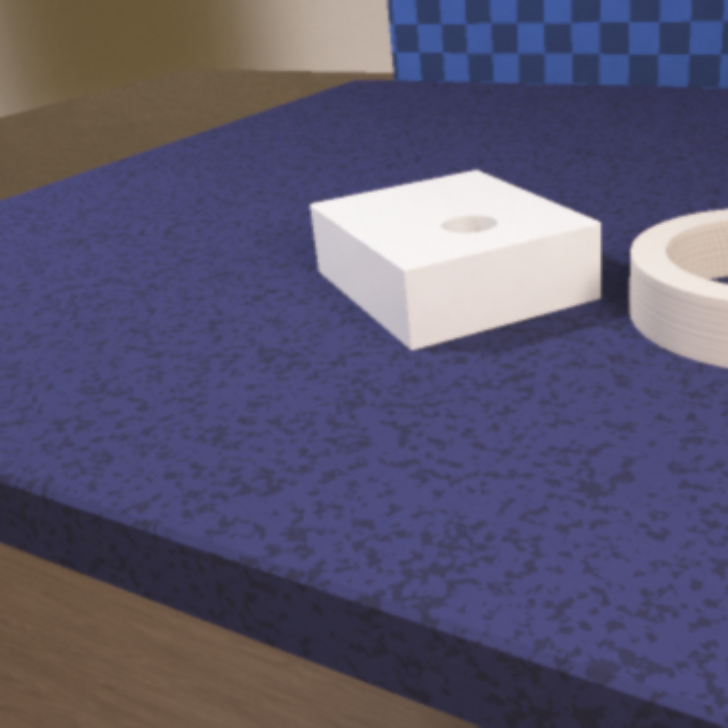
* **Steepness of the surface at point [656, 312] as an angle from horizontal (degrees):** 90
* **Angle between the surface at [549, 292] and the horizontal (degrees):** 90
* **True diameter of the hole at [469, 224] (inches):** 0.9
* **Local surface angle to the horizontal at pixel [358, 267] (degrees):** 90
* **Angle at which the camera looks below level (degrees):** 26
